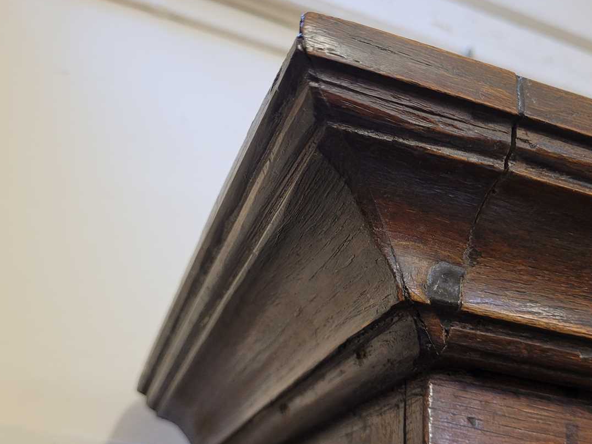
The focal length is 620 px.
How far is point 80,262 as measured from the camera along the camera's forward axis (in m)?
0.88

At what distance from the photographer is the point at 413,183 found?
279 mm

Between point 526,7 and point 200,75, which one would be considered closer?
point 200,75

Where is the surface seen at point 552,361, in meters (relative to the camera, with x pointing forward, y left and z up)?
(0.29, -0.12, -0.07)

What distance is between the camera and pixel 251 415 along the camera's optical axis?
502 mm

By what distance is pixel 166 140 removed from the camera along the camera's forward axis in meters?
1.02

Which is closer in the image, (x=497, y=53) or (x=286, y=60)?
(x=286, y=60)

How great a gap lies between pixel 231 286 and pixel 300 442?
5.6 inches

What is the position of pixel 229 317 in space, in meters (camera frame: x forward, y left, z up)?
(0.46, 0.05, -0.07)

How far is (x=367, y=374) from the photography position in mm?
320

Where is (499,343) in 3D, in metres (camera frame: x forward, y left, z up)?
(0.28, -0.09, -0.06)

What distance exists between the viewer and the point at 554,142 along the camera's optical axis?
0.93 ft

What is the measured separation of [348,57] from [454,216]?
0.29ft

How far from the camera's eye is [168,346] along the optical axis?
1.97 feet

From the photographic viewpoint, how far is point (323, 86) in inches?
10.4

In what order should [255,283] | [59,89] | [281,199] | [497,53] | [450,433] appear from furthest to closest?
[497,53]
[59,89]
[255,283]
[281,199]
[450,433]

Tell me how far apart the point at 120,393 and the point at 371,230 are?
64cm

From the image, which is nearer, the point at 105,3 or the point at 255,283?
the point at 255,283

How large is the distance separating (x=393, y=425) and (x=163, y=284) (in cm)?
65

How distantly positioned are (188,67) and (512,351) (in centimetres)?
92

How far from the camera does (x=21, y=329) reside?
0.82 m

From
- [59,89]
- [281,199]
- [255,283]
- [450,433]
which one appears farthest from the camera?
[59,89]

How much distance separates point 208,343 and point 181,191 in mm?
506
